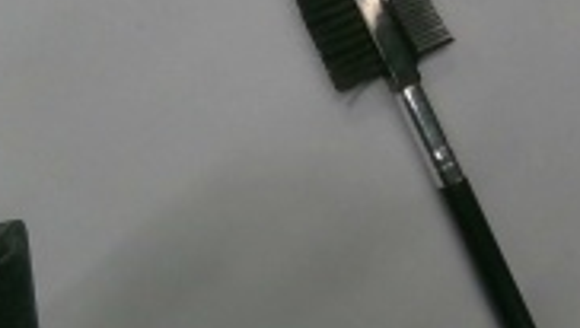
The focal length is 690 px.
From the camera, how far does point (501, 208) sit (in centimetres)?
13.9

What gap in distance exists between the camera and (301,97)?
0.451ft

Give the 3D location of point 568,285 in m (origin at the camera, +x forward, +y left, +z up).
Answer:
(0.138, -0.056, -0.024)

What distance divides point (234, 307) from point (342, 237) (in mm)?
25

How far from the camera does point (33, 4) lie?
135 mm

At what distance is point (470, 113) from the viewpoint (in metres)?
0.14

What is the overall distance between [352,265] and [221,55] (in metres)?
0.05

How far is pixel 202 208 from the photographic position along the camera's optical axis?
0.14m

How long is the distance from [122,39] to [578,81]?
9.1 cm

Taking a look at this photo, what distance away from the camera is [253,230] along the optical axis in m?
0.14

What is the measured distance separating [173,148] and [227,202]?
1.5cm

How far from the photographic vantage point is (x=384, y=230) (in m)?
0.14

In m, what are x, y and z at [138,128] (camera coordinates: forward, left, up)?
(0.135, 0.030, 0.007)

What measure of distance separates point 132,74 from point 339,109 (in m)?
0.04

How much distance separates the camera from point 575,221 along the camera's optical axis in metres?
0.14

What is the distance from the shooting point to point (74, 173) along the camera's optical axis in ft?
0.44

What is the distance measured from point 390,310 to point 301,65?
2.03 inches

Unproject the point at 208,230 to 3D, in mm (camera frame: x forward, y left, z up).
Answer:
(134, 16, -13)
